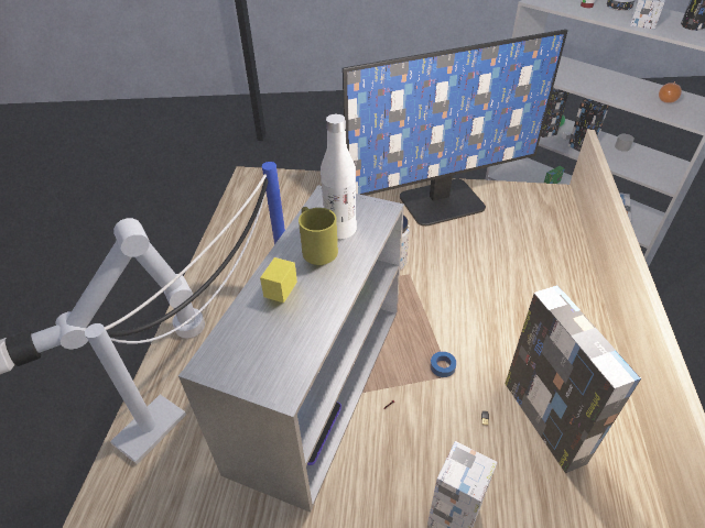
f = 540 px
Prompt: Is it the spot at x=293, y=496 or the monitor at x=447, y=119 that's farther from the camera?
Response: The monitor at x=447, y=119

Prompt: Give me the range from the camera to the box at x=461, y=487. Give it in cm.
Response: 80.9 cm

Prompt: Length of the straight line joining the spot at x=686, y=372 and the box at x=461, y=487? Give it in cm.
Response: 47.4 cm

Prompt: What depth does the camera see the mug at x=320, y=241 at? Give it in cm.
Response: 91.2 cm

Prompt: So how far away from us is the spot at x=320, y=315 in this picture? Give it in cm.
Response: 86.7 cm

